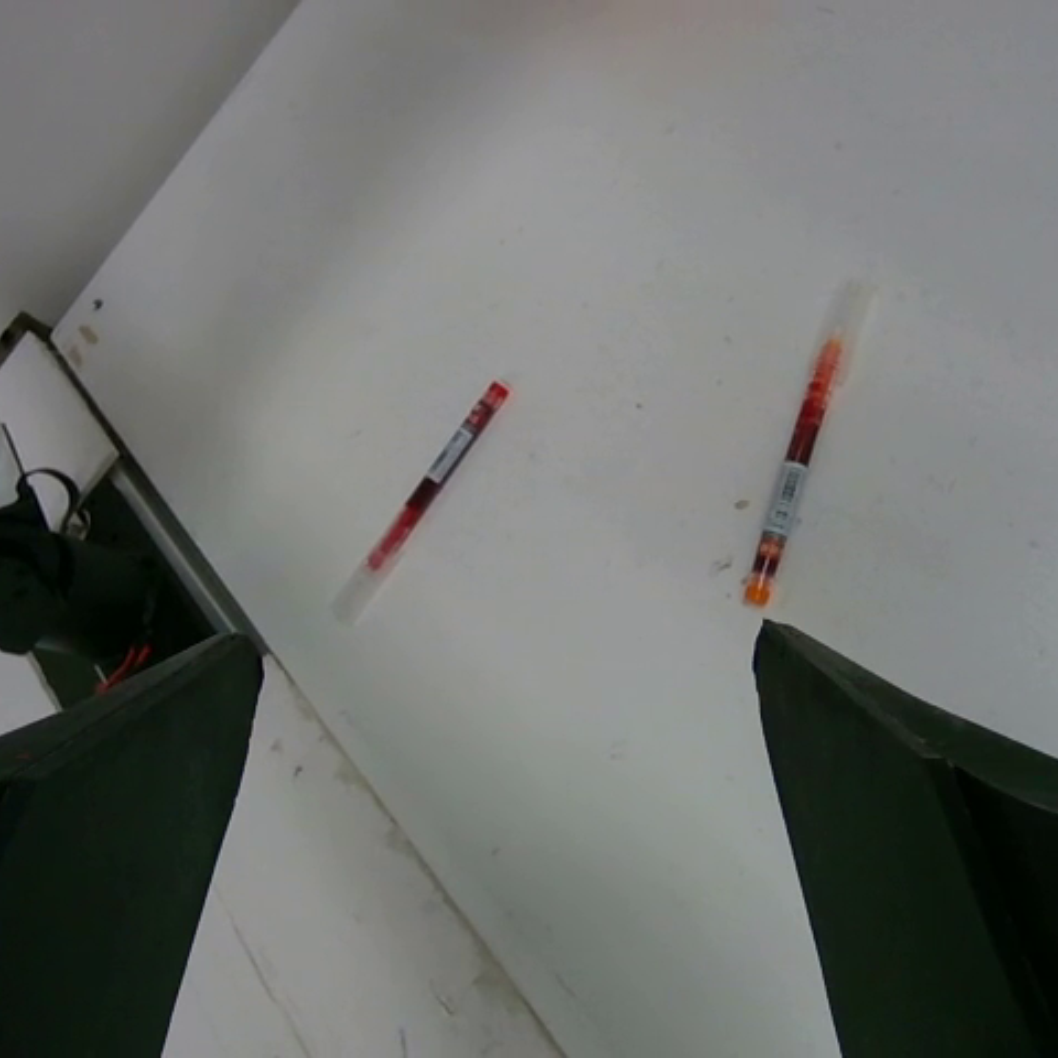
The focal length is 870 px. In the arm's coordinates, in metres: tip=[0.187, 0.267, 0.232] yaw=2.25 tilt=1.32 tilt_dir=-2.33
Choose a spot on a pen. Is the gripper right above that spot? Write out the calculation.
Pen: at (851, 307)
Where the gripper would land: (788, 786)
Gap right in the picture ≈ 0.052 m
Gap up in the picture ≈ 0.189 m
Picture right, in the arm's axes = (cos(yaw), sin(yaw)) = (cos(2.25), sin(2.25)) = (-0.628, 0.778)
Picture up, in the arm's axes = (-sin(yaw), cos(yaw)) = (-0.778, -0.628)
Move = gap right × picture right + gap up × picture up = 0.052 × (-0.628, 0.778) + 0.189 × (-0.778, -0.628) = (-0.180, -0.078) m
Target = tip + move = (0.187, 0.267) + (-0.180, -0.078) = (0.007, 0.189) m
Distance to move = √((-0.180)² + (-0.078)²) = 0.196 m
Lined up (within 0.02 m)? 0.196 ≥ 0.02, so no
